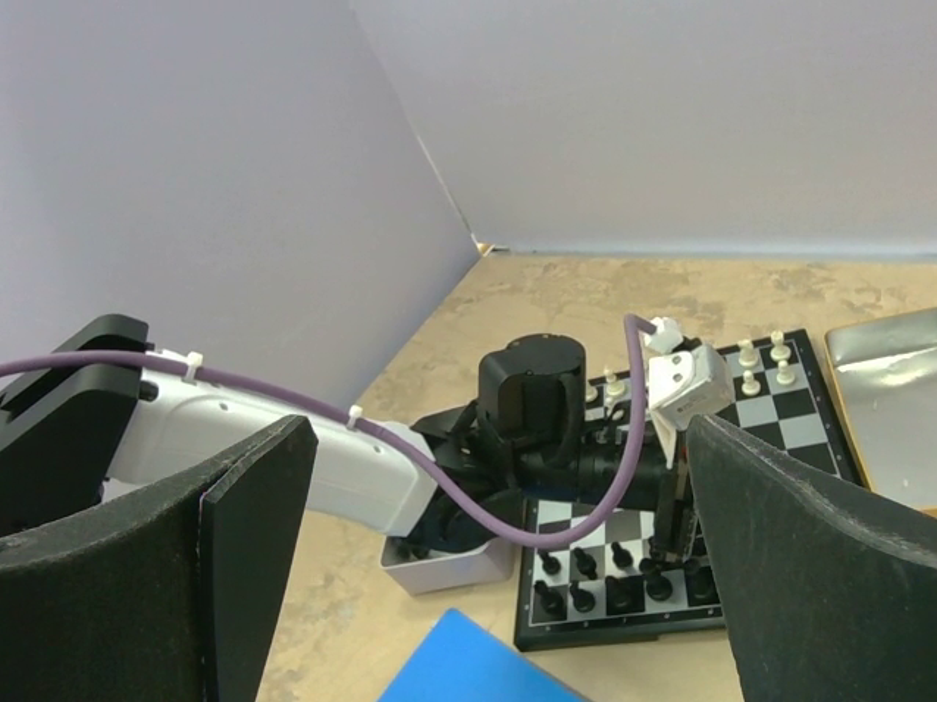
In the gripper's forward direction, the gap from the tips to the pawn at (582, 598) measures 86 millimeters.
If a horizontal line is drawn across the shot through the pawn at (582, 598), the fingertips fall above it.
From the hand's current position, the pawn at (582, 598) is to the right.
